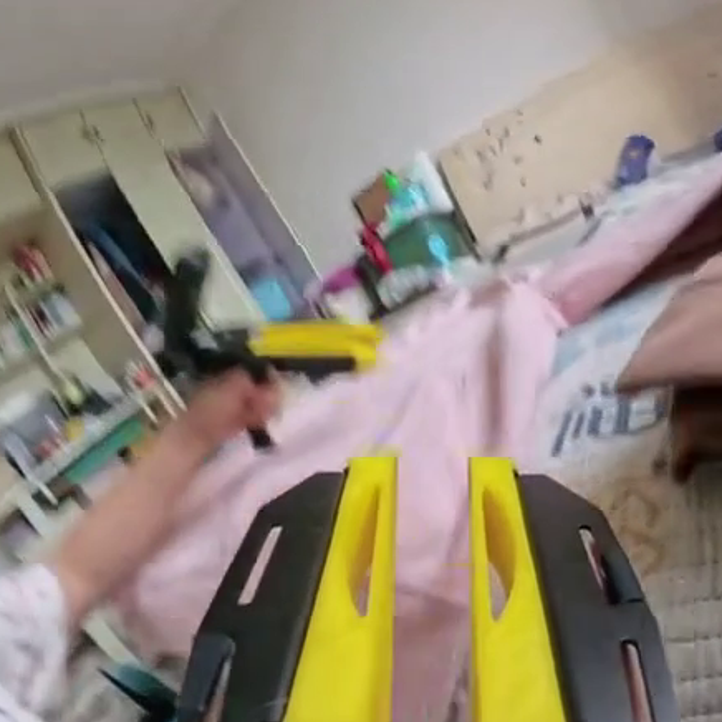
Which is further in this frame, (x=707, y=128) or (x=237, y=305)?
(x=237, y=305)

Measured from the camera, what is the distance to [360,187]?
3772 mm

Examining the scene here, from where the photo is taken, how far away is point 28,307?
3.507 m

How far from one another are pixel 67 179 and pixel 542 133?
3545 mm

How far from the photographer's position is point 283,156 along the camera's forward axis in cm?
406.9

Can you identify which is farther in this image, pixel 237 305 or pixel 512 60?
pixel 237 305

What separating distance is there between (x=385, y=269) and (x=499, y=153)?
1133mm

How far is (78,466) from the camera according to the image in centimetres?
299.6

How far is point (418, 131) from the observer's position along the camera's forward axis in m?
3.344

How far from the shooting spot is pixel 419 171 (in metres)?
3.341

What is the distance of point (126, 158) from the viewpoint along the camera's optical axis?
3830 mm

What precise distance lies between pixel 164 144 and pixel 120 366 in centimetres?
210.0

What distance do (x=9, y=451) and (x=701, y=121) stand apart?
4.884 m

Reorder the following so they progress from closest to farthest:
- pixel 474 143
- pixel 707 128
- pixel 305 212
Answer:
pixel 707 128, pixel 474 143, pixel 305 212

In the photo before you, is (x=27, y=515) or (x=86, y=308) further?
(x=86, y=308)

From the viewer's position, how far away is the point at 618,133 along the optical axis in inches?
98.29

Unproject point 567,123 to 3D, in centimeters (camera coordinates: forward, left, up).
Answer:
(268.4, -122.9, 157.5)

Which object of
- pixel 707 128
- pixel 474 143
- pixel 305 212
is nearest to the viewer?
pixel 707 128

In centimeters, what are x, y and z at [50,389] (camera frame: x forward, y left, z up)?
(344.9, 253.0, -11.0)

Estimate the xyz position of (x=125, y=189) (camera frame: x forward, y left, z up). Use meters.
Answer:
(3.739, 2.002, 1.511)

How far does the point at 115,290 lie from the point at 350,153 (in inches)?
82.83

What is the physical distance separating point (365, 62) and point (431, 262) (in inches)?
69.21

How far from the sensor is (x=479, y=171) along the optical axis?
3136 millimetres
